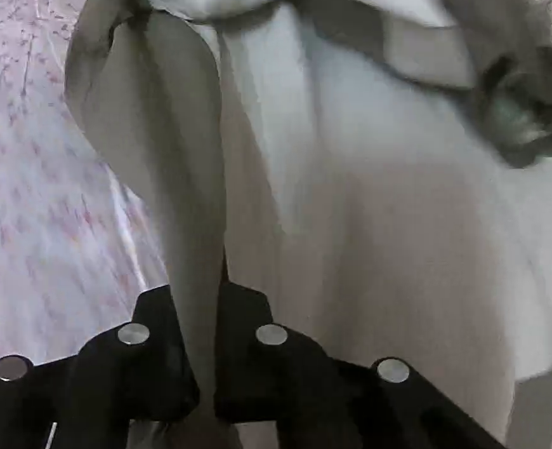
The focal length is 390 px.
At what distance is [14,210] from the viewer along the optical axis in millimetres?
142

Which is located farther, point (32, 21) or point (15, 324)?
point (32, 21)

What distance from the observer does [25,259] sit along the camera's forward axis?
0.443 feet

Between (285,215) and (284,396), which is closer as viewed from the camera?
(284,396)

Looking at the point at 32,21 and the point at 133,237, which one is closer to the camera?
the point at 133,237

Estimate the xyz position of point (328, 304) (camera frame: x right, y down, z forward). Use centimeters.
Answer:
(2.3, 3.4, 16.3)

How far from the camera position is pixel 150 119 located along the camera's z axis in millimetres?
133

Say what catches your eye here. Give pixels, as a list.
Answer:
- grey-and-white jacket [360, 170]

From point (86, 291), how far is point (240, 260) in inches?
2.47

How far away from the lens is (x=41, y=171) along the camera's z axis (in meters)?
0.15

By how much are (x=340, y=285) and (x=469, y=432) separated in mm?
111

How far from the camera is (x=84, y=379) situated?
6.3 centimetres

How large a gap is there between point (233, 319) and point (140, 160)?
2.66 inches

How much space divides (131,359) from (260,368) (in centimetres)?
2.6

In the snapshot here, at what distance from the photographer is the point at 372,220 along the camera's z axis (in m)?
0.19

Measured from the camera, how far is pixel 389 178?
20.0 cm

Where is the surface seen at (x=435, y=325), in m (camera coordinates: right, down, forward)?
(0.077, 0.050, 0.173)

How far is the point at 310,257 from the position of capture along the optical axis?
0.553 ft
